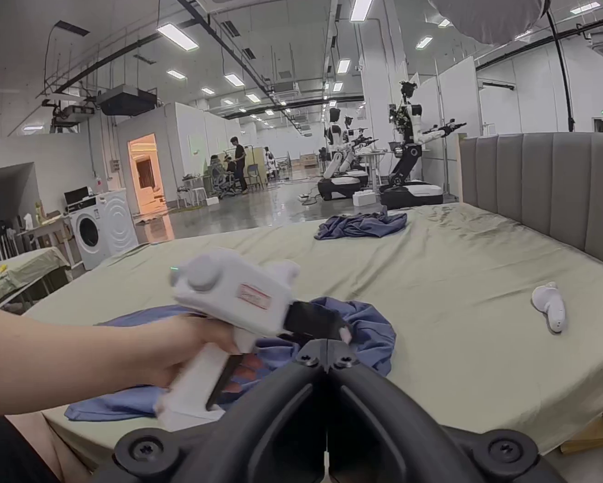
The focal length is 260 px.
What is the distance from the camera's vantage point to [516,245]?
0.615m

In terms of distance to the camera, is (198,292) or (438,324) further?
(438,324)

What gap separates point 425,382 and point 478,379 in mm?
77

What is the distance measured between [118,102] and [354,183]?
6.503m

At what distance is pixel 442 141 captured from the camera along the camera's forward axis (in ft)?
10.575

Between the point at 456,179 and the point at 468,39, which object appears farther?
the point at 468,39

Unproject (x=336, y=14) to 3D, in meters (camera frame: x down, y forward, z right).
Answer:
(-5.736, 4.935, 0.722)

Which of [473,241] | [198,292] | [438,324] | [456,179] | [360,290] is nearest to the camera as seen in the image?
[198,292]

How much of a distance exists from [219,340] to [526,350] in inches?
17.32

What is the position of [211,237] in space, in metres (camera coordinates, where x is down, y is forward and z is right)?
(-0.021, 1.280, -0.455)

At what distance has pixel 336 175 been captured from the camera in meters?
4.616

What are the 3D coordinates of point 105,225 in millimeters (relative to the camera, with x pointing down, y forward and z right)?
(-163, 2447, -2237)

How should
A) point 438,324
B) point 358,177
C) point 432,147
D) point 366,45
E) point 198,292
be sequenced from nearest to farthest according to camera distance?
point 198,292 → point 438,324 → point 432,147 → point 358,177 → point 366,45

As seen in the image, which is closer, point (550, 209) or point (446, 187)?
point (550, 209)

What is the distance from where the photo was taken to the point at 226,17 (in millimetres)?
5249

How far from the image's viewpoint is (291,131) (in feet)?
24.829

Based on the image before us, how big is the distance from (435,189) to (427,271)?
238.8cm

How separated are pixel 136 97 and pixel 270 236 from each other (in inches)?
284.30

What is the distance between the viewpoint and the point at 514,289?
0.434m

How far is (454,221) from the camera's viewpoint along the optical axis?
0.928 m

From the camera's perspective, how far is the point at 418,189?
259.5 cm

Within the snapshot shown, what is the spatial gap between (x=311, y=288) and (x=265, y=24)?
27.099 feet

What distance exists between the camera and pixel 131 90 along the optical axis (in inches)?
205.09
